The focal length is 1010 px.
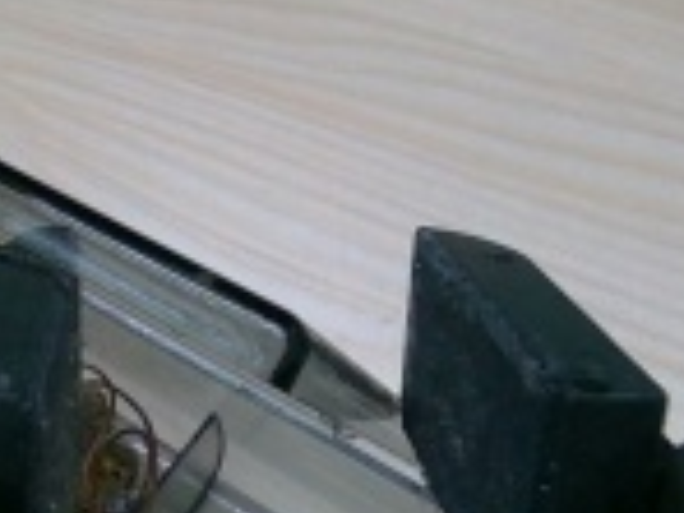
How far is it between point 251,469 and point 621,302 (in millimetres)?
104

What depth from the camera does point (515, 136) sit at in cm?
30.9

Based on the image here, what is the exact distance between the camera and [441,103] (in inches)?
12.53

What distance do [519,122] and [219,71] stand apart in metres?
0.097

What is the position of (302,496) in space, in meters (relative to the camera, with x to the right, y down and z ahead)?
(-0.010, 0.057, 0.241)

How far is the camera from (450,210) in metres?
0.293

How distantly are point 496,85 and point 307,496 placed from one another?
147 mm

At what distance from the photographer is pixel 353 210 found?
0.295m

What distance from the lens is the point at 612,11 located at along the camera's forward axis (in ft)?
1.113

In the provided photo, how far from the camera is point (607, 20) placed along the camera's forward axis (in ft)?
1.103

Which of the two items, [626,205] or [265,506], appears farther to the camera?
[626,205]

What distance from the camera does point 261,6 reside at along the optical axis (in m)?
0.352

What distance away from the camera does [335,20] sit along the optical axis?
0.345 meters

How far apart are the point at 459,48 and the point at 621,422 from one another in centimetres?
26.8

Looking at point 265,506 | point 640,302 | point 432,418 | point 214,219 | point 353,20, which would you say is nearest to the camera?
point 432,418

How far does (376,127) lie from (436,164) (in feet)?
0.077

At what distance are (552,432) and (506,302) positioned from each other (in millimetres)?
16

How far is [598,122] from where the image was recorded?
31.0 centimetres

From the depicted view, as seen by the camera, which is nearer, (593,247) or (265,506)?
(265,506)

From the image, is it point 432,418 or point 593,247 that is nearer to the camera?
point 432,418

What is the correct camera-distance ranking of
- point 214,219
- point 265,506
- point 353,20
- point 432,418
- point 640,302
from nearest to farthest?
1. point 432,418
2. point 265,506
3. point 640,302
4. point 214,219
5. point 353,20

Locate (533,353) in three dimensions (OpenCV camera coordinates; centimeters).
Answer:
(1.4, 0.7, 8.1)

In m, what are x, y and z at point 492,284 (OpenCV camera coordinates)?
(0.013, 0.002, 0.094)
